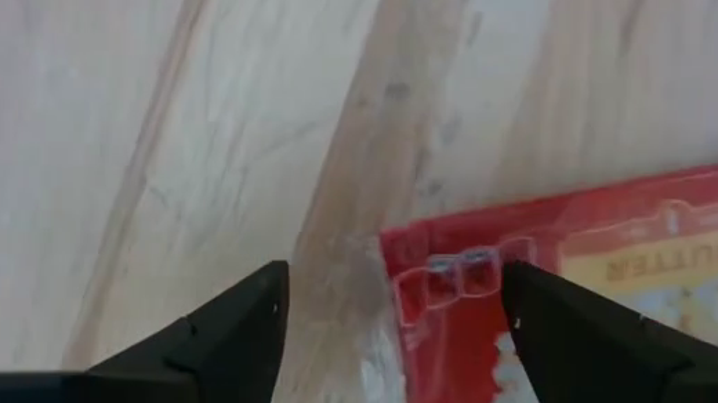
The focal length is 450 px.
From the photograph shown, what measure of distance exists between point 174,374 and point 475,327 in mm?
80

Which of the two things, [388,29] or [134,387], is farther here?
[388,29]

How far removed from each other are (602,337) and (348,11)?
3.81 inches

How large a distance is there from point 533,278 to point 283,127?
0.236 ft

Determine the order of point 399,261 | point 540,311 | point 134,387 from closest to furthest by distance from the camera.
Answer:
point 134,387 → point 540,311 → point 399,261

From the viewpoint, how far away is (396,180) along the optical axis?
12.5 centimetres

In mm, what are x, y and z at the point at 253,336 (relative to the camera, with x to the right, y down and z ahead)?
(-19, 24, 79)

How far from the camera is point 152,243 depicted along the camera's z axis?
0.116 m

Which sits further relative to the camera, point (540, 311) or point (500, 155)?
point (500, 155)

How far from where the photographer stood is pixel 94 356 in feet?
0.380

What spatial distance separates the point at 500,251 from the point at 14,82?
0.129m

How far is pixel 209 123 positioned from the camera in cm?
11.7

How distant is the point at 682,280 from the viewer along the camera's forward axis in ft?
0.415

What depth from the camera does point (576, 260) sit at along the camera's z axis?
0.120 m

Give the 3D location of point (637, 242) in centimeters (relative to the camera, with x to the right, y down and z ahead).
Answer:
(7.7, 1.1, 12.3)

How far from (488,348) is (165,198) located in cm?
9.3

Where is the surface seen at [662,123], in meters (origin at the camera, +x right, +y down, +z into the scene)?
(0.093, -0.024, 0.137)

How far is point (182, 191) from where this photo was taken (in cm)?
11.7

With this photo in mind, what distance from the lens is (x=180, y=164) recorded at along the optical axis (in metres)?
0.116

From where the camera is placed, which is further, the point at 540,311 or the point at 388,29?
the point at 388,29

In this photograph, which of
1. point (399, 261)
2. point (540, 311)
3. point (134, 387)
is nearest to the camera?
point (134, 387)

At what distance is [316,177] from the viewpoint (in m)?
0.122

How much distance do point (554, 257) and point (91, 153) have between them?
0.123m
